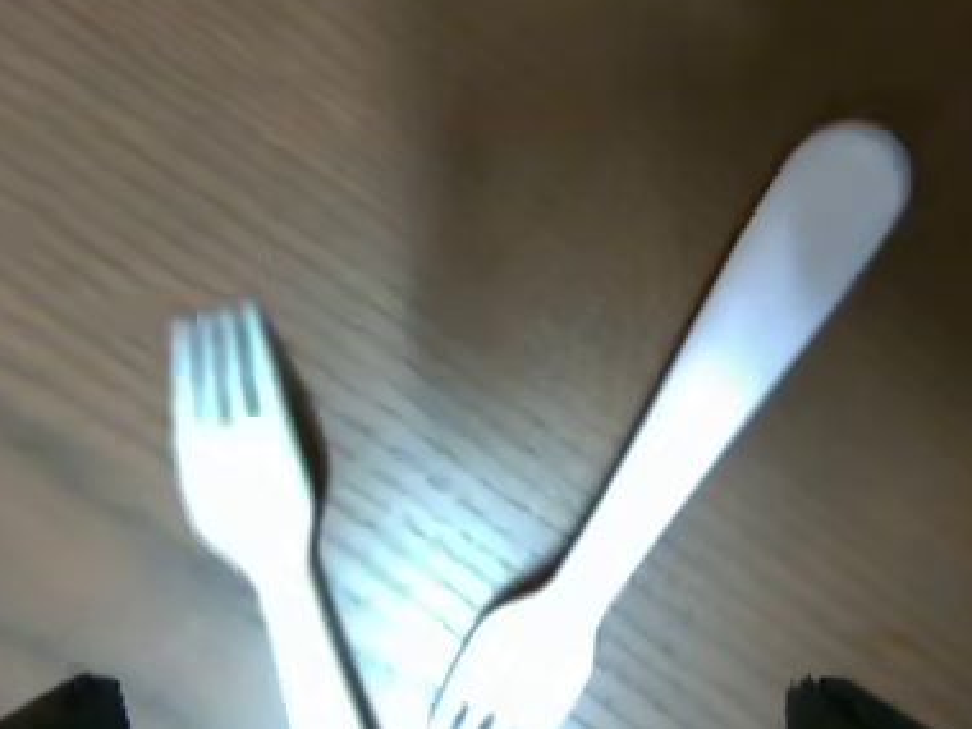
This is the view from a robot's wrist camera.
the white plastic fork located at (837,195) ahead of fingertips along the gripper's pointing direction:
8.4cm
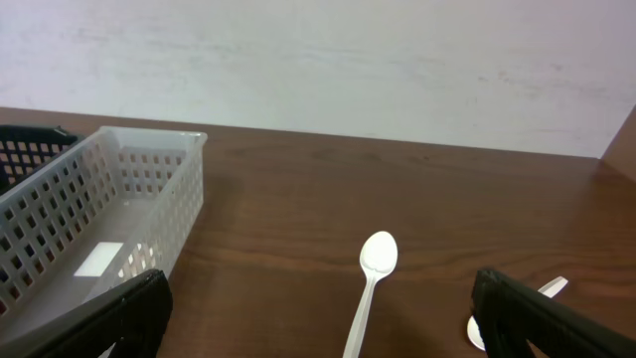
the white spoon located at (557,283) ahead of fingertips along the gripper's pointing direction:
18.8cm
